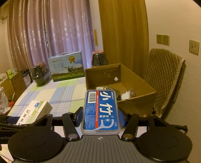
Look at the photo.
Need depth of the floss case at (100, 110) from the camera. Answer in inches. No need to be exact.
Approximately 5in.
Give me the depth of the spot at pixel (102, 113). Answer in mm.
Approximately 119mm.
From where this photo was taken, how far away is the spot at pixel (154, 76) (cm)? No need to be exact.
Approximately 76cm.
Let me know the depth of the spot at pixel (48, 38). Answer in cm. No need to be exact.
Approximately 128cm.
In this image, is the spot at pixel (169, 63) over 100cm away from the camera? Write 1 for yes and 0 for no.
0
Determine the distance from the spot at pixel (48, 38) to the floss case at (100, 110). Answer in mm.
Approximately 1685mm.
